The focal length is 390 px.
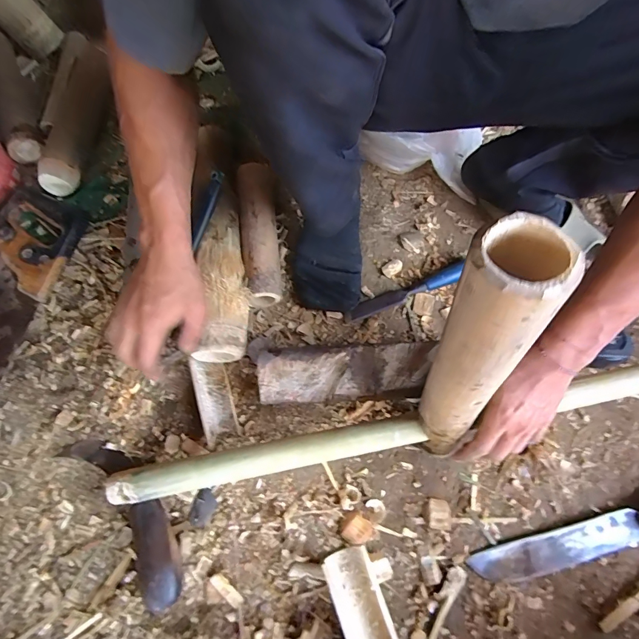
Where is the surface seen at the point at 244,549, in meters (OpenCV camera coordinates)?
(-0.088, 0.269, 0.456)

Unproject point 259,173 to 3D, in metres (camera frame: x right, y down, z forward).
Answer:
(-0.093, -0.228, 0.607)

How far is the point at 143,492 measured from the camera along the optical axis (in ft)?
1.406

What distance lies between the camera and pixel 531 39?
1.238ft

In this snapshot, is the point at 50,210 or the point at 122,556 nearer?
the point at 122,556

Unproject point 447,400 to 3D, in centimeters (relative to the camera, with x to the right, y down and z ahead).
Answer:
(10.9, 6.9, 33.2)

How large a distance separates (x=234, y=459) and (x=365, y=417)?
17.4cm

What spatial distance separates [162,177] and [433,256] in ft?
1.318

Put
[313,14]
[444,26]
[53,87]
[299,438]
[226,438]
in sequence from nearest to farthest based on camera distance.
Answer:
1. [313,14]
2. [444,26]
3. [299,438]
4. [226,438]
5. [53,87]

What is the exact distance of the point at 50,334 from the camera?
0.545 m

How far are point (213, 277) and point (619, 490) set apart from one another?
572mm

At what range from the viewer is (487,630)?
431 mm

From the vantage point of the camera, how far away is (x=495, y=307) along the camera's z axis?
208 millimetres

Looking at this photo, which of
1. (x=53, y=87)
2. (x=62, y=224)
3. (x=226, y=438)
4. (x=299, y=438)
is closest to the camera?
(x=299, y=438)

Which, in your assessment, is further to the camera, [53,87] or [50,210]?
[53,87]

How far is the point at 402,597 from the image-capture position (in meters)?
0.441

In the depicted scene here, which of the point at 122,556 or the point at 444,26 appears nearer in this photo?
the point at 444,26

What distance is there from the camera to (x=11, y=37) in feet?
2.280

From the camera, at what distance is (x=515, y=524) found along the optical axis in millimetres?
468

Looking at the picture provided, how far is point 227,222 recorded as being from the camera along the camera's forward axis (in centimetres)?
53.4

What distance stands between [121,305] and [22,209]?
0.315 metres

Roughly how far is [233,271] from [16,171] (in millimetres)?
419

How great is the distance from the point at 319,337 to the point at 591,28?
43.3 centimetres
